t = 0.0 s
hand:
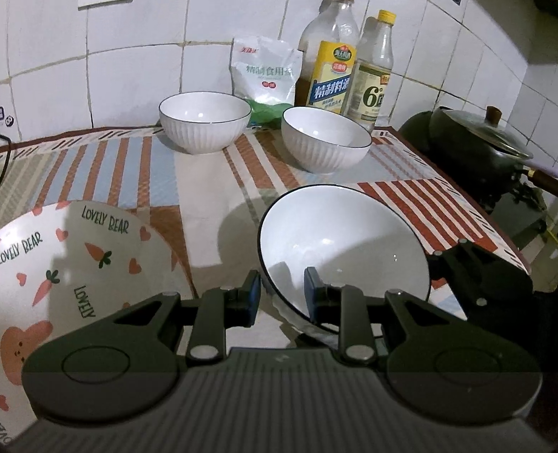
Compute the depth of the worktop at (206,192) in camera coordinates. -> 0.264 meters.
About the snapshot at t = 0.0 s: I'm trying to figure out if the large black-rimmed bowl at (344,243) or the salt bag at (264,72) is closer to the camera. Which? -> The large black-rimmed bowl.
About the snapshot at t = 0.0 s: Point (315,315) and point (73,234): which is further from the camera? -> Point (73,234).
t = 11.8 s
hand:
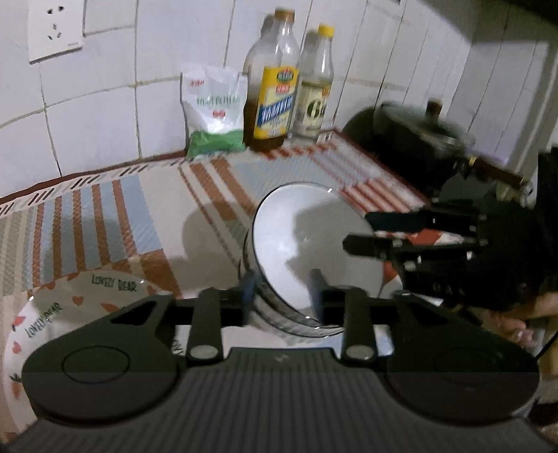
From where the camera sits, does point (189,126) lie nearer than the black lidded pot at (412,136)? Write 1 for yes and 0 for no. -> 1
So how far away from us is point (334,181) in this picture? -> 0.449 meters.
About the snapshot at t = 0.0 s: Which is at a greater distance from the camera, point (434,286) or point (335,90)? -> Point (335,90).
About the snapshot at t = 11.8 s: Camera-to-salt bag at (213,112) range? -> 0.391 meters.
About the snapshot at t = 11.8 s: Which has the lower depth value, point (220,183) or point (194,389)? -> Point (194,389).
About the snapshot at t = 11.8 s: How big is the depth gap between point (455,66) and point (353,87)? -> 0.178 meters.
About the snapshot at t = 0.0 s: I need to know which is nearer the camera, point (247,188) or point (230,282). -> Point (230,282).
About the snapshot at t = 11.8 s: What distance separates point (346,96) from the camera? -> 0.574 meters.
